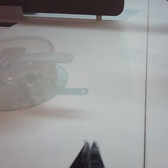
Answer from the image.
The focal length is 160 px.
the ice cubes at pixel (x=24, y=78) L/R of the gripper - left
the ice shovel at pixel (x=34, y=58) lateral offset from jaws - left 116 mm
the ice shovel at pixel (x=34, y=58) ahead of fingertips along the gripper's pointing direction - 188 mm
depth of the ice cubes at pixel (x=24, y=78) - 256 mm
